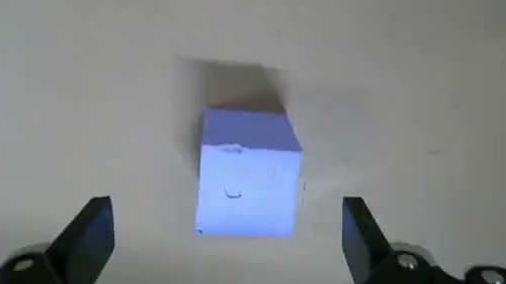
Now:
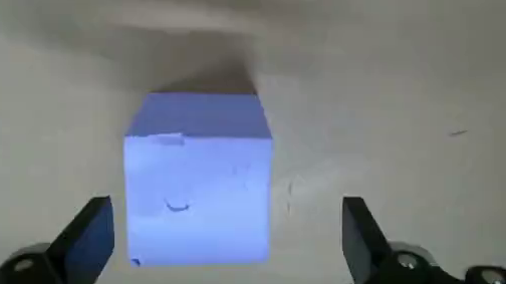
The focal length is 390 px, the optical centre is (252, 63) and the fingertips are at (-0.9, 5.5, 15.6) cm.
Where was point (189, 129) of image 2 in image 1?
[244, 141]
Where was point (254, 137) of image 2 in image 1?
[289, 150]
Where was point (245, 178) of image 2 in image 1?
[280, 178]
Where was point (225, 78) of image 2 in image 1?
[262, 100]
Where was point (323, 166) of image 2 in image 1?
[334, 171]
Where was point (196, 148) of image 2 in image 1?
[249, 155]
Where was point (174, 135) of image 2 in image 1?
[235, 146]
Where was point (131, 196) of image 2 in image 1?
[203, 185]
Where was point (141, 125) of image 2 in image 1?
[210, 136]
